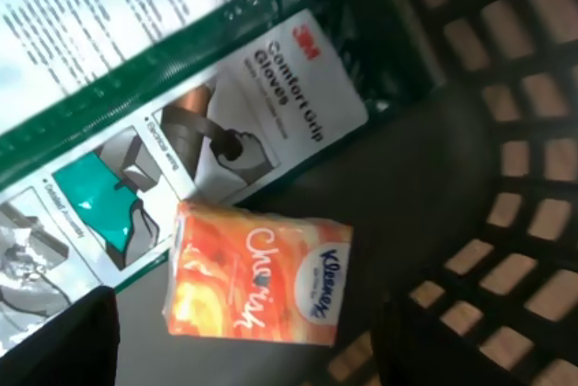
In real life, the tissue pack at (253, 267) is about 7.4 cm long.
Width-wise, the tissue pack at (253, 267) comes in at 5.1 cm.
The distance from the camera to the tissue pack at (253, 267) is 17.8 cm.
